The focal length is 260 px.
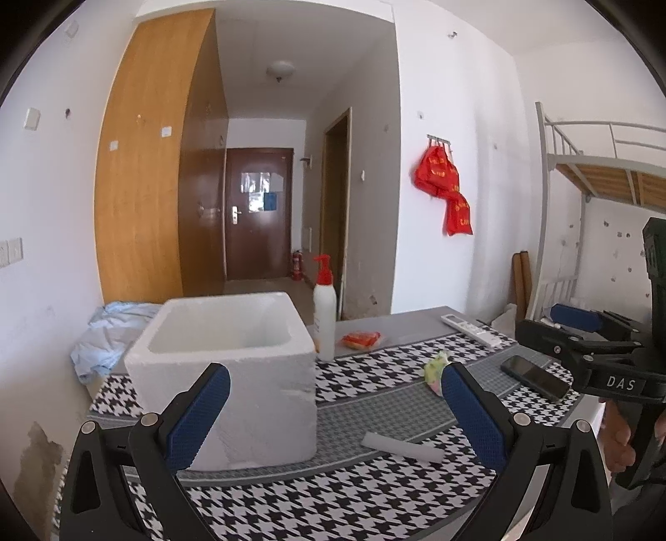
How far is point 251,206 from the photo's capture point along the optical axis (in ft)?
11.639

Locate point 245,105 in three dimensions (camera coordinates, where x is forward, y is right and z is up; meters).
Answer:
(2.621, -1.193, 2.469)

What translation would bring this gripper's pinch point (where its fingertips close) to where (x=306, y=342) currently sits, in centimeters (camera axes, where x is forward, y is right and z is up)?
(9.8, -2.6, -1.3)

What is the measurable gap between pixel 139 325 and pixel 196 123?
4.373 feet

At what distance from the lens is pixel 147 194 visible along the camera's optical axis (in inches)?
41.41

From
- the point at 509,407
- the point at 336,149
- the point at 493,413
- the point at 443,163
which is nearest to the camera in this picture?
the point at 493,413

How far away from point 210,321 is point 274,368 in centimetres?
17.1

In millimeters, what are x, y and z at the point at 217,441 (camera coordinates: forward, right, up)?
(207, -119, -155)

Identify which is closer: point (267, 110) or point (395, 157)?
point (395, 157)

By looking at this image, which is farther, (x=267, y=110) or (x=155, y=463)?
(x=267, y=110)

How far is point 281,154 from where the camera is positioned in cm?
345.5

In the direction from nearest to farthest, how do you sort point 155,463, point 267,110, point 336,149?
point 155,463 → point 336,149 → point 267,110

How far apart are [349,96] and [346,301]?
1.974m

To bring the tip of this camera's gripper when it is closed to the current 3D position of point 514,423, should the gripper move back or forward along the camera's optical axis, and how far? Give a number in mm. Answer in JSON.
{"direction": "back", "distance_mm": 71}

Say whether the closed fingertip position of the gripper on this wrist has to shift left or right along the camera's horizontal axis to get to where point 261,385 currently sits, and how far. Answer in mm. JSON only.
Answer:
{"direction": "left", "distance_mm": 64}

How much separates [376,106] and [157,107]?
1481 mm

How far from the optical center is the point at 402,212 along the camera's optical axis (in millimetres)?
1463

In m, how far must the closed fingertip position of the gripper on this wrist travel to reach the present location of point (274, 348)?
0.100

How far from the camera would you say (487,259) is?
1.828 meters

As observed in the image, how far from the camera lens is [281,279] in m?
3.901

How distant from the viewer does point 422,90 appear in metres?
1.252

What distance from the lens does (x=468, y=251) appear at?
5.662 ft

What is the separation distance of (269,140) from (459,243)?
3170mm

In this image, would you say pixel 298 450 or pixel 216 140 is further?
pixel 216 140

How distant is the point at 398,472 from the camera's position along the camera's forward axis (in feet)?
0.783

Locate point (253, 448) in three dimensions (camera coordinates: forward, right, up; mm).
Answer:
(224, -86, -168)

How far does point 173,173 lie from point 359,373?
4.432ft
